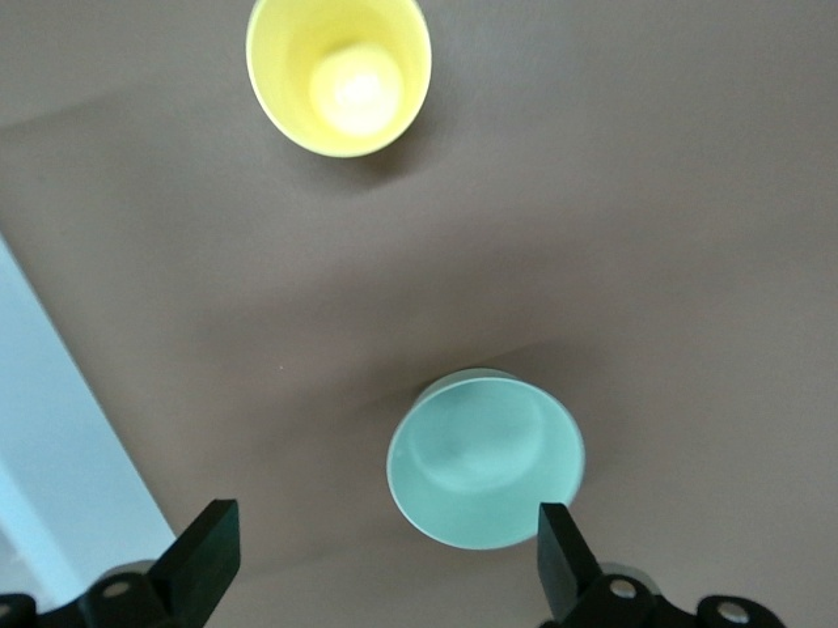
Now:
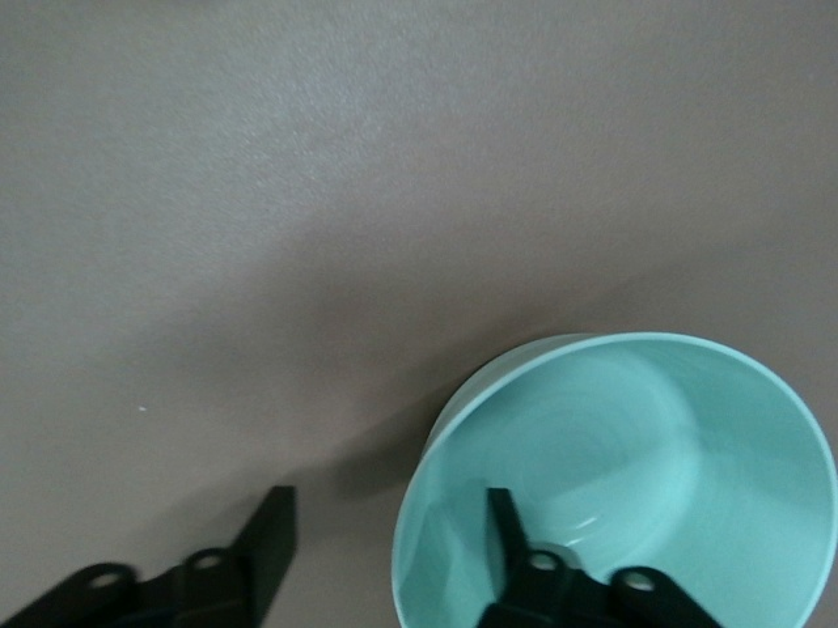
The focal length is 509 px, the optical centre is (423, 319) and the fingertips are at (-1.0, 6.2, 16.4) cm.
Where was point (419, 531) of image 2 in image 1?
[403, 446]
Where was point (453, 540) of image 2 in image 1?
[417, 455]
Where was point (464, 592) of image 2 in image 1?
[419, 479]
